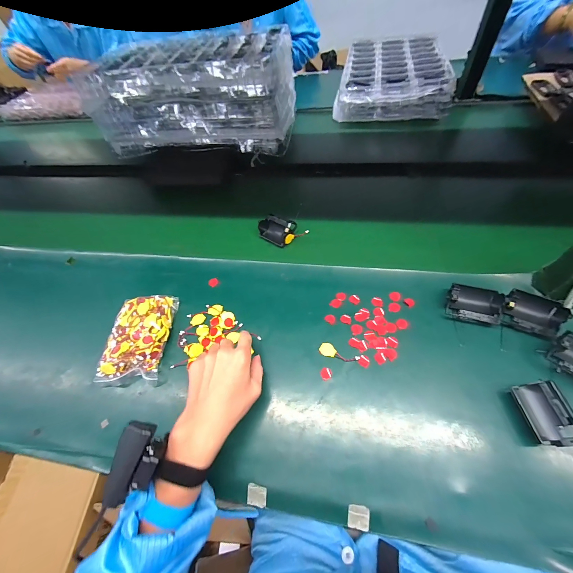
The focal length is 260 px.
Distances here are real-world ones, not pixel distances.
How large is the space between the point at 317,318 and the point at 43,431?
1.434 feet

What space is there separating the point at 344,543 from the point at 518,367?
1.227ft

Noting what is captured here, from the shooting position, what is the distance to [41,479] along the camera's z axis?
21.05 inches

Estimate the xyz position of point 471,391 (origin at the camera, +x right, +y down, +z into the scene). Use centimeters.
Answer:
(25.4, 14.4, 35.9)

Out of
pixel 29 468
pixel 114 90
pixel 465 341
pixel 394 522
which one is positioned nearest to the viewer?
pixel 394 522

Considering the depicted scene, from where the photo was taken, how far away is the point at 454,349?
385 millimetres

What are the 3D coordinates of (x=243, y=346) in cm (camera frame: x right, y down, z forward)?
(-5.7, 7.9, 34.5)

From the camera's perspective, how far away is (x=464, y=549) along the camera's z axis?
0.28 metres

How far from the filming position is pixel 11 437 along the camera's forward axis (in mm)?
379

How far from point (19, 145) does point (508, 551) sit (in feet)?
6.90

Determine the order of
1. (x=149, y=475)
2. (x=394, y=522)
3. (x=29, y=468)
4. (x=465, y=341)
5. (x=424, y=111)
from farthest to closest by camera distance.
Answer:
(x=424, y=111) > (x=29, y=468) > (x=465, y=341) > (x=394, y=522) > (x=149, y=475)

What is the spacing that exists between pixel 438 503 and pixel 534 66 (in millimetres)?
1303

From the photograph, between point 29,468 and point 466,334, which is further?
point 29,468

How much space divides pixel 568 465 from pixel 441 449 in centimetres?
13.6

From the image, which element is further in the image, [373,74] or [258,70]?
[373,74]

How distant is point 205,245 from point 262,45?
516 mm

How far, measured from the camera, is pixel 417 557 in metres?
0.40

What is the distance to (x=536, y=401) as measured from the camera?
332 millimetres

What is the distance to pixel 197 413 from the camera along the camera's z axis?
29.2 cm

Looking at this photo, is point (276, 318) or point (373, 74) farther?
point (373, 74)

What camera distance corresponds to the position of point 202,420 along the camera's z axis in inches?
11.40

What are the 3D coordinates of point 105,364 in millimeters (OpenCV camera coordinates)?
(-277, 120, 400)

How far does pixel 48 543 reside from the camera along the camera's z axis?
54.1 centimetres
